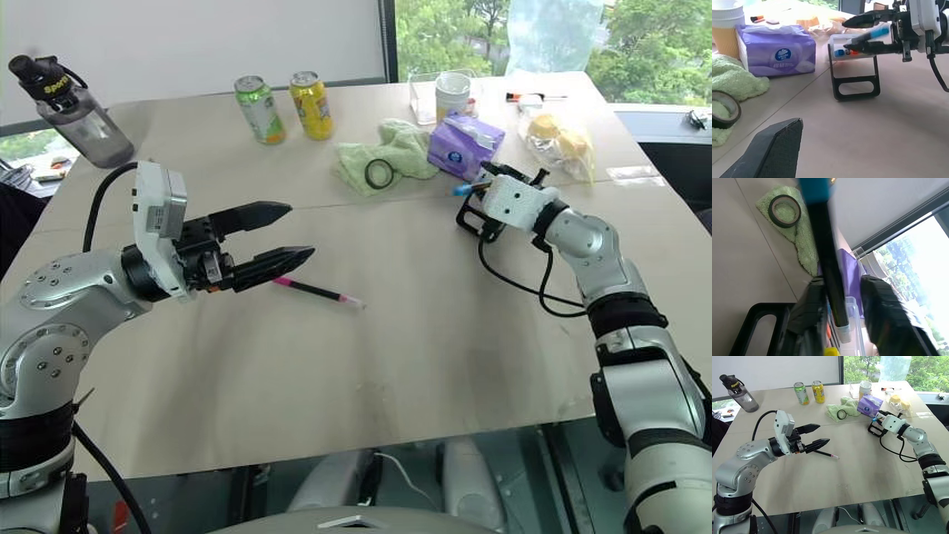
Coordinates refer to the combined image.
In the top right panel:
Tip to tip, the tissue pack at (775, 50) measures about 0.124 m.
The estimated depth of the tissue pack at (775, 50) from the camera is 0.380 m.
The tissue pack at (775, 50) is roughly 0.083 m across.
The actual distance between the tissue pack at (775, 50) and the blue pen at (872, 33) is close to 0.158 m.
